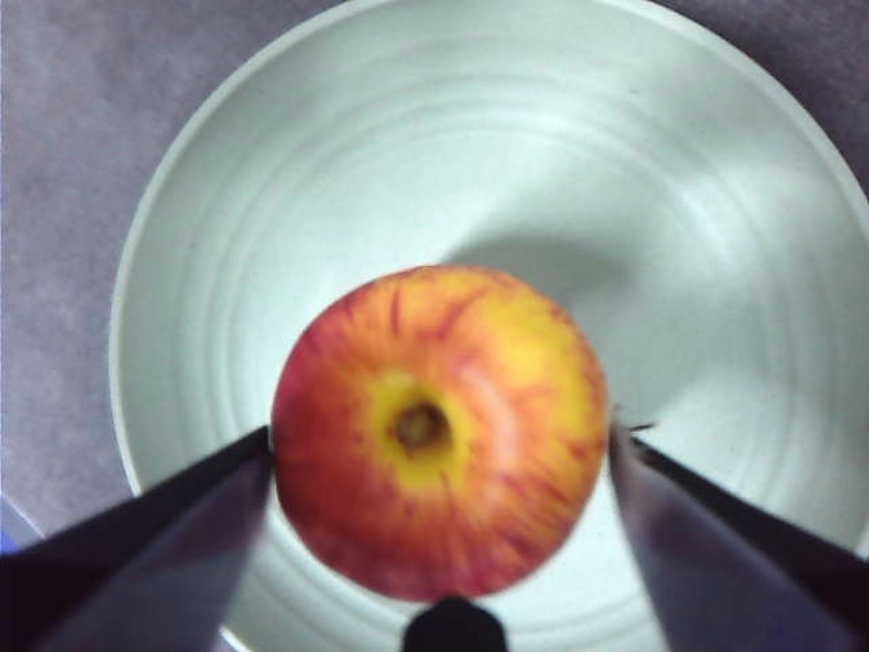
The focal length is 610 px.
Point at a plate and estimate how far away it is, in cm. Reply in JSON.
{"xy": [589, 148], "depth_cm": 15.6}
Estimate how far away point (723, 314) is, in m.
0.156
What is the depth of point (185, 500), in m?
0.095
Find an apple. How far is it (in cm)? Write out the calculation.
Pixel: (441, 414)
Endpoints: (274, 445), (607, 420)
Apparent size = sqrt((607 - 274)^2 + (445 - 420)^2) = 334 px
Real size ≈ 6.3 cm
Distance from the camera = focal length * real size / apparent size = 610 * 6.3 / 334 = 11.5 cm
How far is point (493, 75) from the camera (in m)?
0.154
